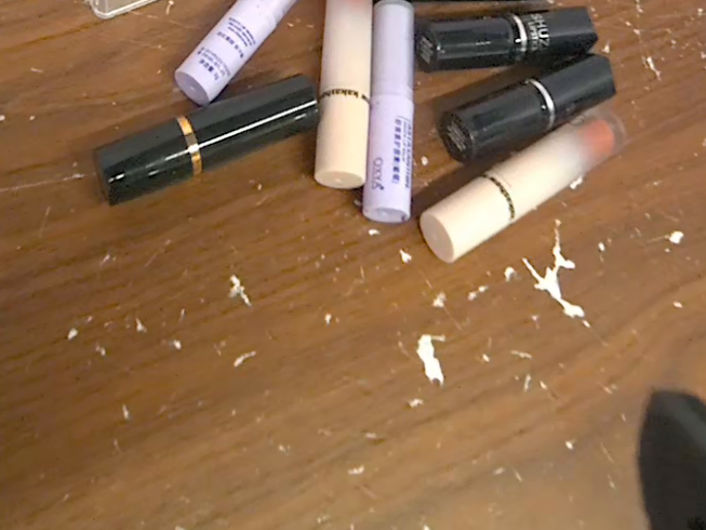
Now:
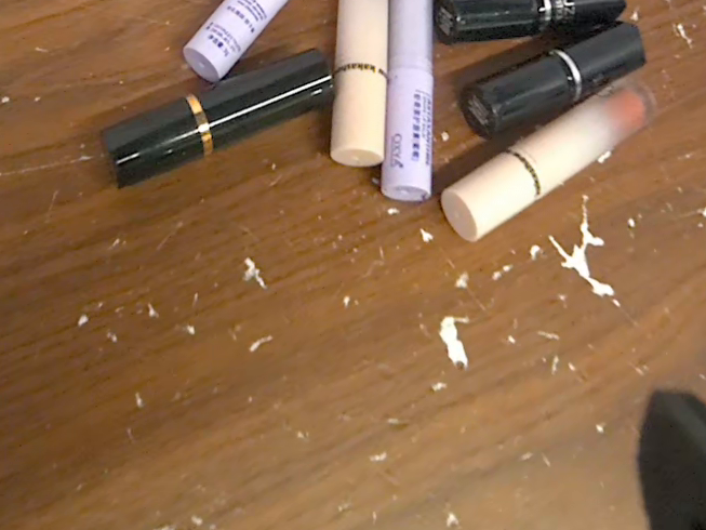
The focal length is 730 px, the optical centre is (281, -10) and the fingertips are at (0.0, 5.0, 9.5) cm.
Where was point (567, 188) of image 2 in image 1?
[540, 213]
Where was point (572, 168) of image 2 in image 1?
[545, 193]
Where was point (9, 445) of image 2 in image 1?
out of view
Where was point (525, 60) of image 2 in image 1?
[502, 88]
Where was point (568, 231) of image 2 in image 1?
[541, 253]
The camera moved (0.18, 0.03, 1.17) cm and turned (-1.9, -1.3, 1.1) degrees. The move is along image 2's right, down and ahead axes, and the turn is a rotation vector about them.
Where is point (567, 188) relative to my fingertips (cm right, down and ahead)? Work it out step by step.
Same point in image 1: (540, 213)
Lens distortion: small
Without the rotation = (540, 213) rotated by (1.9, 1.3, -1.1) degrees = (560, 183)
Disparity in x = 560 - 567 = -7 px, too small to triangulate
Depth by eye: about 27.5 cm
Right of the camera: about 10.7 cm
Down from the camera: about 6.9 cm
From the fingertips = (right, down, depth) - fingertips = (10.7, 6.9, 27.5) - (0.0, 5.0, 9.5) = (10.7, 1.9, 18.0) cm
Is that point where the fingertips would close? no
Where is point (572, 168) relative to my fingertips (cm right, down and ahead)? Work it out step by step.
Same point in image 1: (545, 193)
Lens distortion: small
Without the rotation = (545, 193) rotated by (1.9, 1.3, -1.1) degrees = (565, 164)
Disparity in x = 565 - 572 = -7 px, too small to triangulate
Depth by eye: about 26.3 cm
Right of the camera: about 10.5 cm
Down from the camera: about 5.9 cm
From the fingertips = (right, down, depth) - fingertips = (10.5, 5.9, 26.3) - (0.0, 5.0, 9.5) = (10.5, 0.9, 16.8) cm
Is that point where the fingertips would close? no
